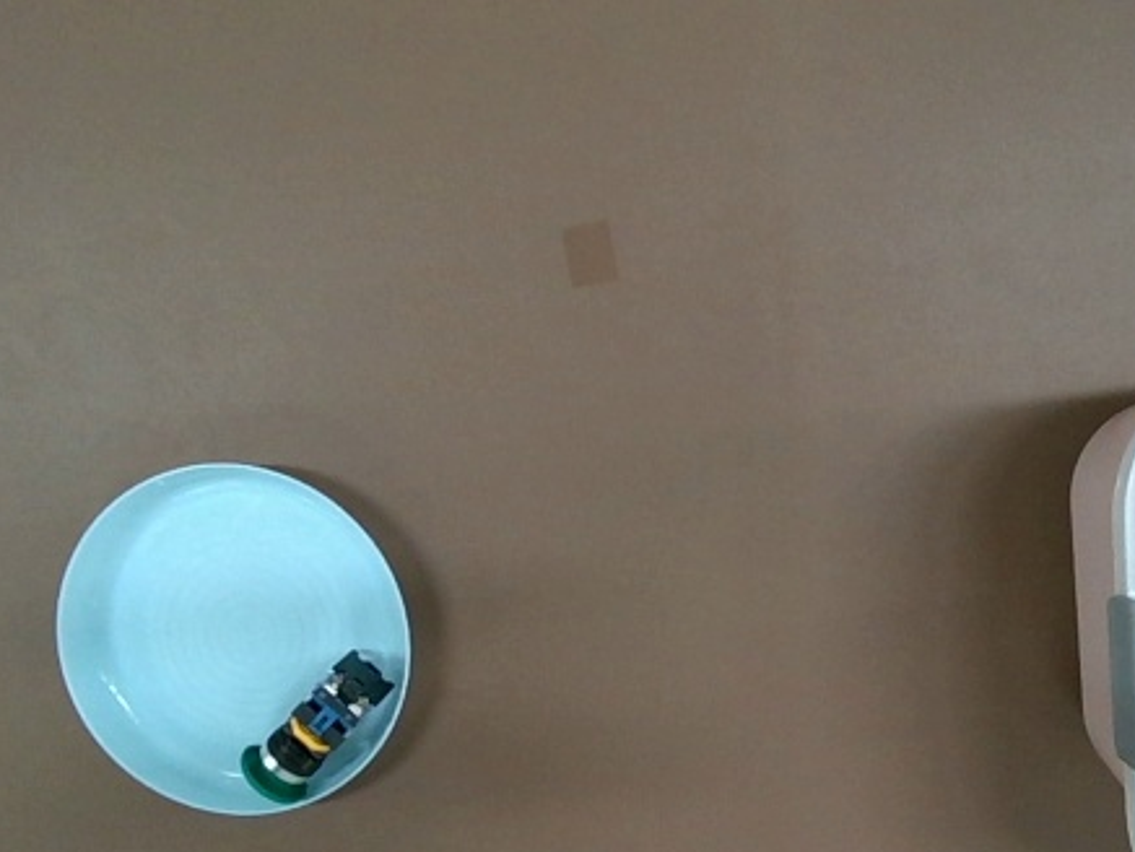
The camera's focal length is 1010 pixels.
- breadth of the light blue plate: 186 millimetres
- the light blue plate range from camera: 532 millimetres
